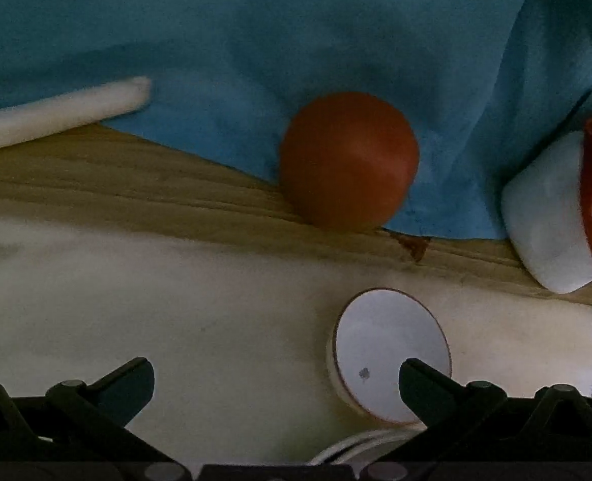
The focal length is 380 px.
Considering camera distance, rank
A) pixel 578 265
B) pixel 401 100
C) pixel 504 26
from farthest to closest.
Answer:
pixel 578 265
pixel 401 100
pixel 504 26

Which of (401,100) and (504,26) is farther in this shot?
(401,100)

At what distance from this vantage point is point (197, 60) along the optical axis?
192 mm

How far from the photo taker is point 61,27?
0.479 feet

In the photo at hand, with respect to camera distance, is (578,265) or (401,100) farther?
(578,265)

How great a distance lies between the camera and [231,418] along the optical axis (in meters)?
0.180

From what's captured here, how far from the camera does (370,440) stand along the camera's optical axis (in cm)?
17.5

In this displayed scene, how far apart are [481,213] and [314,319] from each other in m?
0.142

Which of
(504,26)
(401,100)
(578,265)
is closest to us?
(504,26)

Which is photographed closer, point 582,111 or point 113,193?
point 113,193

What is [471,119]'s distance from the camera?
222 millimetres

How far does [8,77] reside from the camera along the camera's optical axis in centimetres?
14.8

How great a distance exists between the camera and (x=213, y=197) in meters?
0.184

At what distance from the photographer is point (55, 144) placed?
0.525ft

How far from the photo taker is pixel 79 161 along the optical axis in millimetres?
162

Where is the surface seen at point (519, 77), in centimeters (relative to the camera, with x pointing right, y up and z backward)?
(15.5, 11.6, -21.5)

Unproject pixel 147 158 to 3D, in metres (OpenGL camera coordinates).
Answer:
(-0.074, 0.042, -0.178)

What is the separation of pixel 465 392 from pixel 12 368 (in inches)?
7.84

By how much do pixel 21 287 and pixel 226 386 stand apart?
0.127 m

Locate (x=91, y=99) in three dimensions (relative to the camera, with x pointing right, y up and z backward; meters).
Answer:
(-0.102, 0.074, -0.164)

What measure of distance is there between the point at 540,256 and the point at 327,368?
0.190 meters

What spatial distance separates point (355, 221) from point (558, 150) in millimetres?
180

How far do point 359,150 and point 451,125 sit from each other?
94 mm
